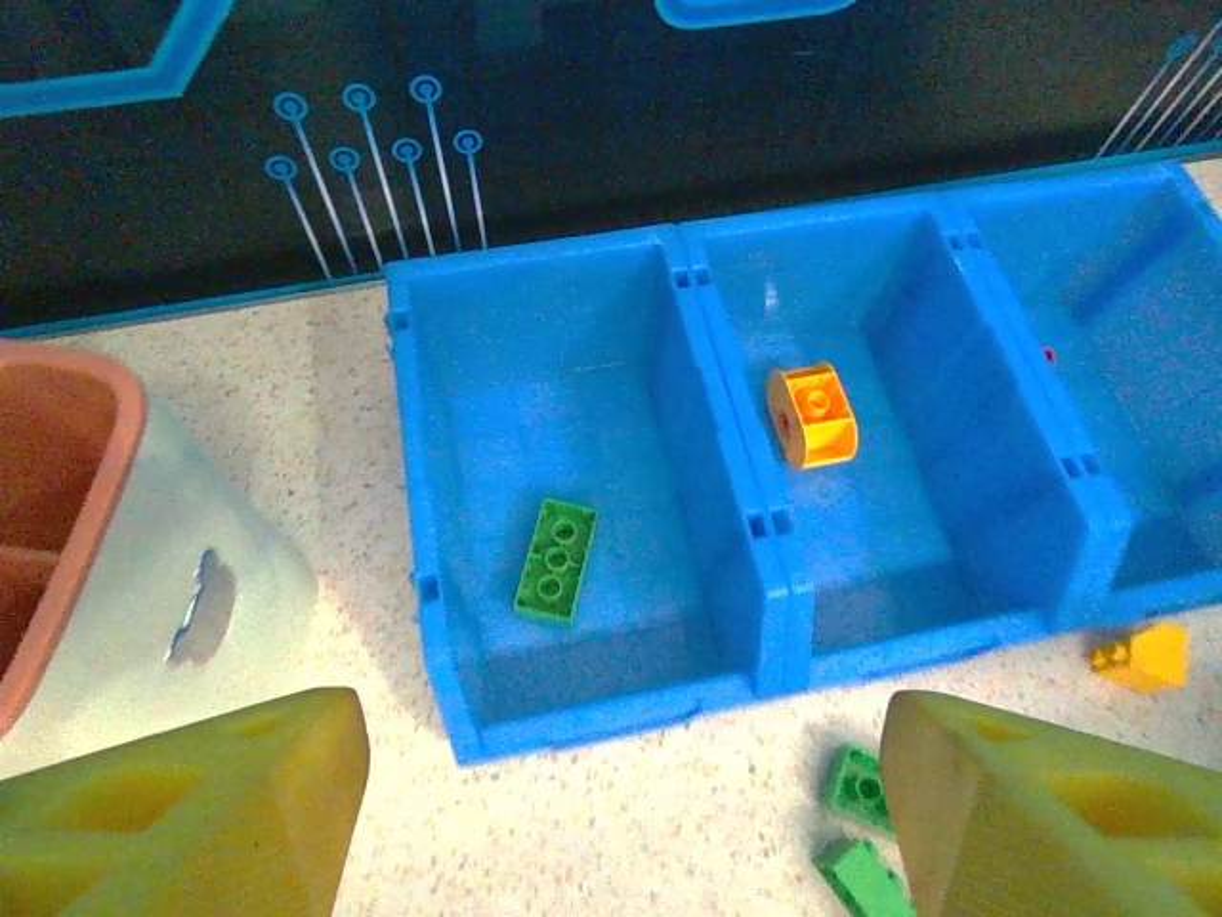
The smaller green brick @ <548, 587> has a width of 0.03 m.
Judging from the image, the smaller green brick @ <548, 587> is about 0.06 m long.
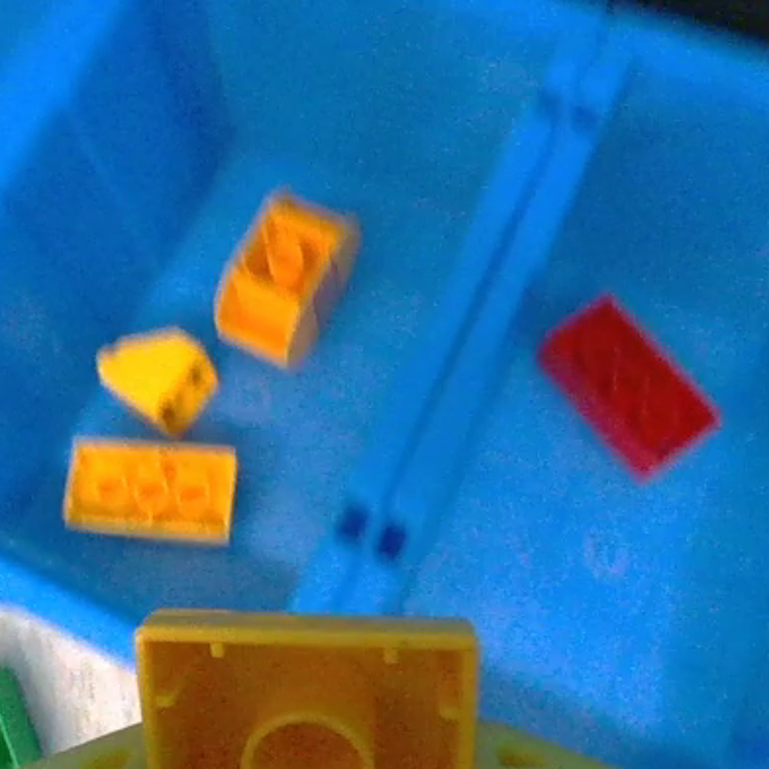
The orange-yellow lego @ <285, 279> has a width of 0.04 m.
